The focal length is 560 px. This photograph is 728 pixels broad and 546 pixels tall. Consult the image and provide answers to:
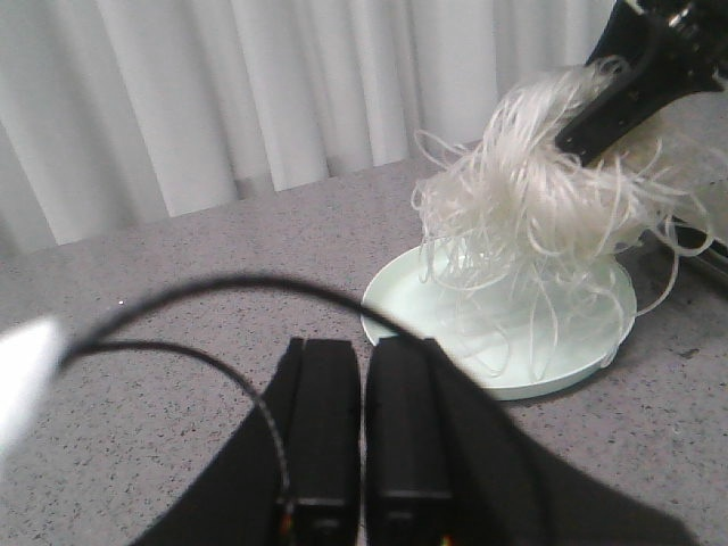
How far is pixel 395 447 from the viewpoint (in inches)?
3.23

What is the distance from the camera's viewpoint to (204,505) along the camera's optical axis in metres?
0.064

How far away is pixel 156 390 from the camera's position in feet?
1.323

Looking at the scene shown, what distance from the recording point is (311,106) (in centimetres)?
69.3

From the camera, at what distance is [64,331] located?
1.643 ft

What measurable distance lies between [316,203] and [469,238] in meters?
0.335

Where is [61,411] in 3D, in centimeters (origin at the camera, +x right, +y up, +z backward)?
(-21.7, -11.7, -40.3)

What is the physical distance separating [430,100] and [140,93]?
0.349m

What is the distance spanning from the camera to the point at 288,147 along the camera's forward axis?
68.8cm

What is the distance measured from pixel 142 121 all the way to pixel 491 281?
46.0 cm

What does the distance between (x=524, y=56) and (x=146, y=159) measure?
499 mm

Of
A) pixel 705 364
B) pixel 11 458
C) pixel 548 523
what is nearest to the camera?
pixel 548 523

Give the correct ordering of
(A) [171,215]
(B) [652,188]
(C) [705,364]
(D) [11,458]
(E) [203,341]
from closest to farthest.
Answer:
(B) [652,188] < (C) [705,364] < (D) [11,458] < (E) [203,341] < (A) [171,215]

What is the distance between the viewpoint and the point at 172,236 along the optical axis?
0.645 metres

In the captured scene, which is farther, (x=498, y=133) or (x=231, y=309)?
(x=231, y=309)

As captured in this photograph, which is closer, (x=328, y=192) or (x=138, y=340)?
(x=138, y=340)

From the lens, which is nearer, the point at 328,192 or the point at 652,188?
the point at 652,188

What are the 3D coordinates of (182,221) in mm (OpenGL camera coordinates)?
(-221, 32, -678)

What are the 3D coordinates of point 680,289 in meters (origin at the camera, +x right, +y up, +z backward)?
(0.225, -0.030, -0.400)

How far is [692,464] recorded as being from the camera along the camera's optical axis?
0.280 m

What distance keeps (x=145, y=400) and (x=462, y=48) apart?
52.4 cm

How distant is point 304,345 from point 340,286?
37.6 cm

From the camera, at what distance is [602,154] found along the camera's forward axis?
0.297 metres
